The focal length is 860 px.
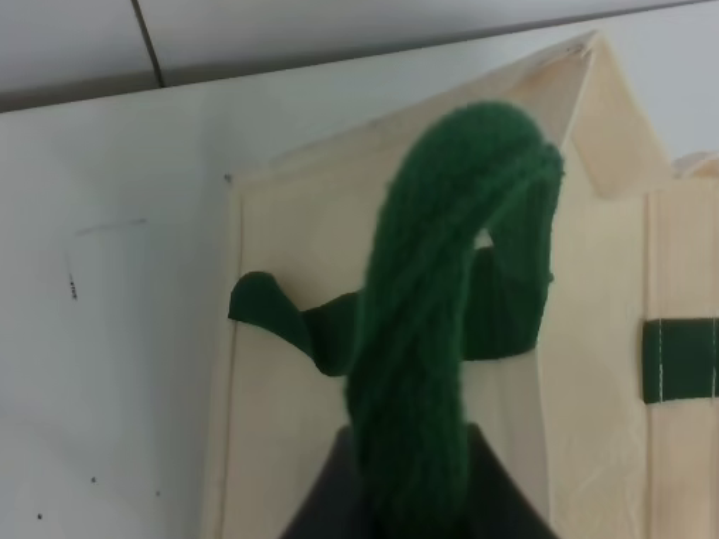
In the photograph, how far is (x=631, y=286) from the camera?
468mm

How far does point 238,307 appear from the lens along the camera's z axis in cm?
45.6

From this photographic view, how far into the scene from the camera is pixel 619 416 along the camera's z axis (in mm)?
450

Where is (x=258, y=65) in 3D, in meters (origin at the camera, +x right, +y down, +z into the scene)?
(-0.061, -0.122, 0.520)

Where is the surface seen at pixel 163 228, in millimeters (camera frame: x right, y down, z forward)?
(-109, -23, 483)

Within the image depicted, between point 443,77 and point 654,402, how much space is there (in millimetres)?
224

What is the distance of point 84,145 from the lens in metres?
0.493

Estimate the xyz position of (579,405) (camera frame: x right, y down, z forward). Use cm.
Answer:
(11.4, 7.1, 44.3)

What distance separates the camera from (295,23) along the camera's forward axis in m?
0.484

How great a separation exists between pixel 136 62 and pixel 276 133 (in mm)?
87

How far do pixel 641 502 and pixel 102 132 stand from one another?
358 millimetres

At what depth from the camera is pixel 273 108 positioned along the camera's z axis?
50.5 cm

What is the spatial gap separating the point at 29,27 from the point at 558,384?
32.5 cm

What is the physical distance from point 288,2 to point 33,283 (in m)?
0.204

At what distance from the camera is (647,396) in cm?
45.8

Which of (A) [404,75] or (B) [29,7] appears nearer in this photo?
(B) [29,7]

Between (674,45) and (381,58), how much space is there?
0.183 m

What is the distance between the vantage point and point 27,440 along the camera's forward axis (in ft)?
1.481

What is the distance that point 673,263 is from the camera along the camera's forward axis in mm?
475
